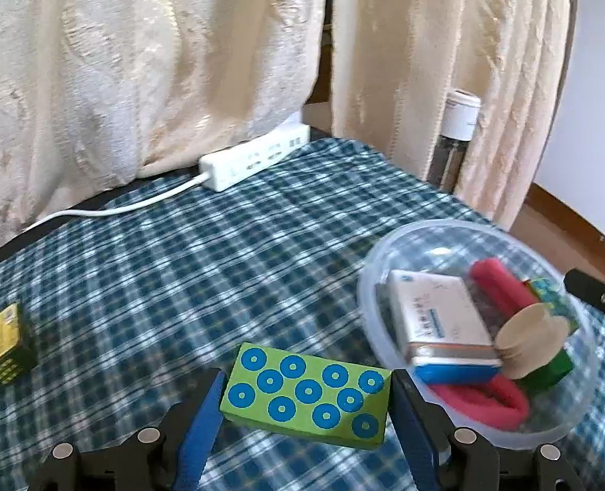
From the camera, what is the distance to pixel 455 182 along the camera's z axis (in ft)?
2.23

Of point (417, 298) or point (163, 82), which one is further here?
point (163, 82)

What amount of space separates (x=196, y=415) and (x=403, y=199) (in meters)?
0.36

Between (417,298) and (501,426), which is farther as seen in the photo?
(417,298)

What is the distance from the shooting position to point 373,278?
0.23 m

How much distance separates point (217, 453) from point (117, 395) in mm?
88

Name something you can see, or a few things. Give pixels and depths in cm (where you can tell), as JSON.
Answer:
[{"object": "clear plastic bowl", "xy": [373, 272]}, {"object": "white power strip", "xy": [254, 164], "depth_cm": 41.7}, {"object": "tape roll", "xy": [528, 340], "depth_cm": 16.7}, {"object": "yellow-green cube", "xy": [2, 349]}, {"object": "white box", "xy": [437, 315], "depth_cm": 19.9}]

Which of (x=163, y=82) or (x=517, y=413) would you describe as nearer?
(x=517, y=413)

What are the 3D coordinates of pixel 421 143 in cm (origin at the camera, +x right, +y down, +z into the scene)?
(22.4, -20.2, 54.7)

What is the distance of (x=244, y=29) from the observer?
32.8 cm

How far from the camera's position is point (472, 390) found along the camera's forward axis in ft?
0.56

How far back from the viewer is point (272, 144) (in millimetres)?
431

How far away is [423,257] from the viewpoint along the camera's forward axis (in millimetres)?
297

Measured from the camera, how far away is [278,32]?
0.987ft

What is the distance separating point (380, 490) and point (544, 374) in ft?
0.49

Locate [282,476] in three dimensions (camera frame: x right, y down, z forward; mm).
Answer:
(-12, 133, 146)

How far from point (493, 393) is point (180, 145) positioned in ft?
1.48

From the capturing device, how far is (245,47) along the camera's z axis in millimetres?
338
